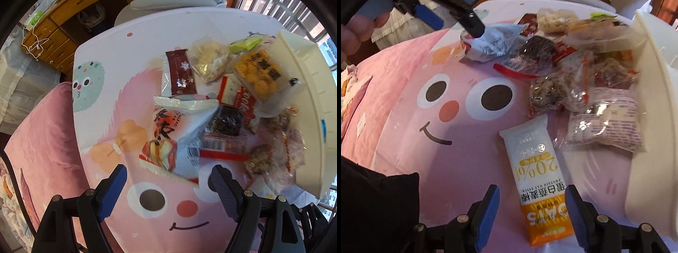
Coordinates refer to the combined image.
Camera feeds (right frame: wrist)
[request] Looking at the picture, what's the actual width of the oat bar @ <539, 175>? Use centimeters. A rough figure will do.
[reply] approx. 4 cm
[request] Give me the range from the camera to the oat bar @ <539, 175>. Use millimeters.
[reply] approx. 140 mm
